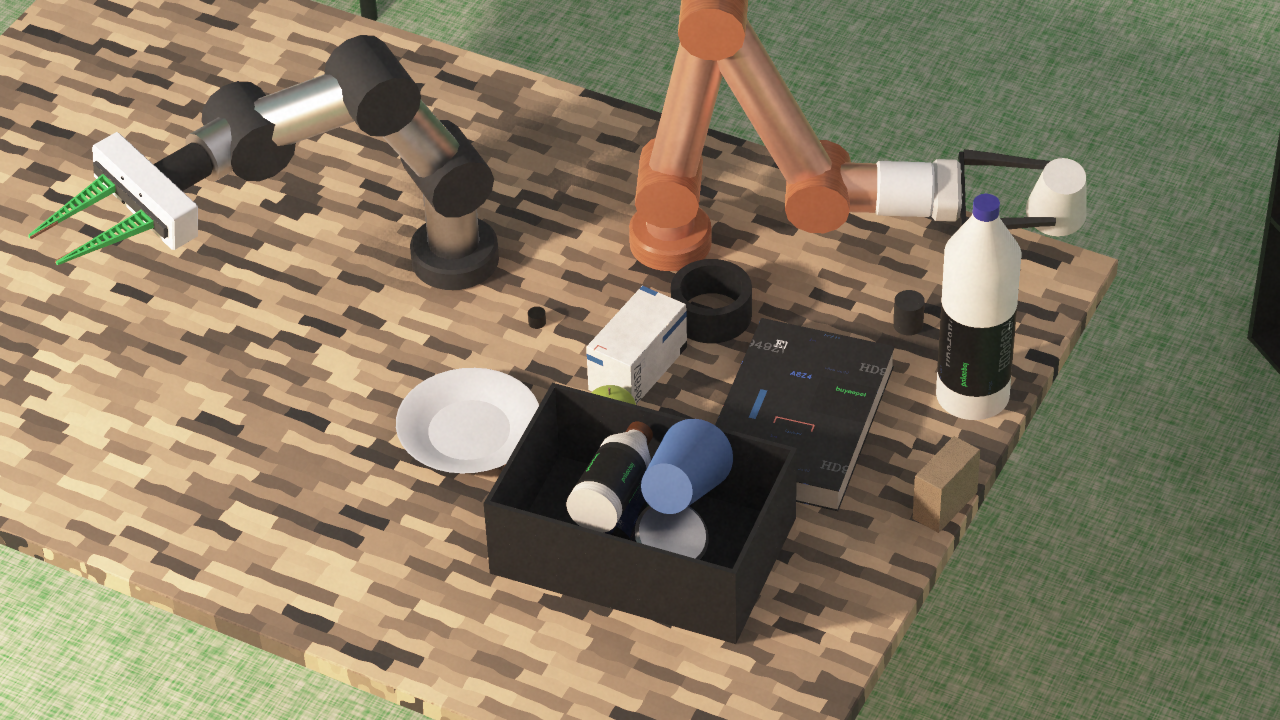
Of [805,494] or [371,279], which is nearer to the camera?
[805,494]

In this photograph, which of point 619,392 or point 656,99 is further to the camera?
point 656,99

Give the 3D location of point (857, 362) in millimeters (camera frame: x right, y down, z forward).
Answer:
(260, 3, 3829)

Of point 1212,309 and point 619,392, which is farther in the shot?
point 1212,309

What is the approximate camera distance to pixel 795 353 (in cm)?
384.3

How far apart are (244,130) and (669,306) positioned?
1.797ft

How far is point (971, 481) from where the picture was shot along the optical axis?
3.693m

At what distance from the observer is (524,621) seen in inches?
141.92

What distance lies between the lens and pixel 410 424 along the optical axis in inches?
149.78

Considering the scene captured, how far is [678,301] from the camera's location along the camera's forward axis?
151.69 inches

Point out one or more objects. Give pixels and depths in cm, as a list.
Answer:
- book (810, 401): 378.6 cm
- cap (536, 317): 392.1 cm

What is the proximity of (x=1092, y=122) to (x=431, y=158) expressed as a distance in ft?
5.626

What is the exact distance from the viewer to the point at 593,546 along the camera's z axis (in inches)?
139.74

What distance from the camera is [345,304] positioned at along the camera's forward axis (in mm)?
3971

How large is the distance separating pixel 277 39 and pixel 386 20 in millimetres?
1134

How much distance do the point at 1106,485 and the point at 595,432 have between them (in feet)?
3.939

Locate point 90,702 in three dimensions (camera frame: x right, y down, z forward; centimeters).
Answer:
(-76.1, 47.4, 443.1)

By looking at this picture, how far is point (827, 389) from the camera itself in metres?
3.799
